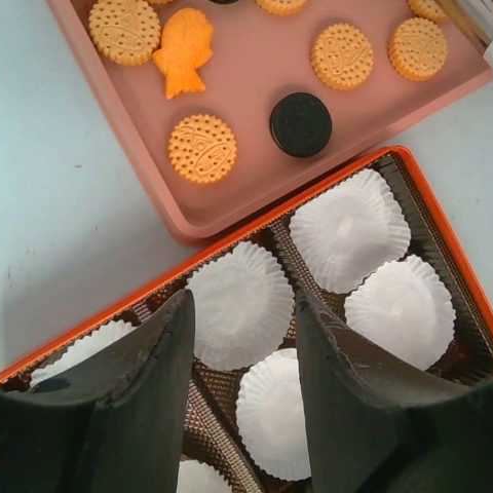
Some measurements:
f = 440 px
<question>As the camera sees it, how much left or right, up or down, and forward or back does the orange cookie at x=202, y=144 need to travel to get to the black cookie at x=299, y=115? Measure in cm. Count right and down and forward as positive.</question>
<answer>+6.8, -2.5, +1.5</answer>
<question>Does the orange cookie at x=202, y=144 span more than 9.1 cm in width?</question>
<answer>No.</answer>
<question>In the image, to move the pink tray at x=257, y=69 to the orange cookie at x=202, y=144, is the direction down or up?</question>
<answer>down</answer>
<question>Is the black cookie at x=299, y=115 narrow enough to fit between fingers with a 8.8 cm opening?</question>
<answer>Yes.</answer>
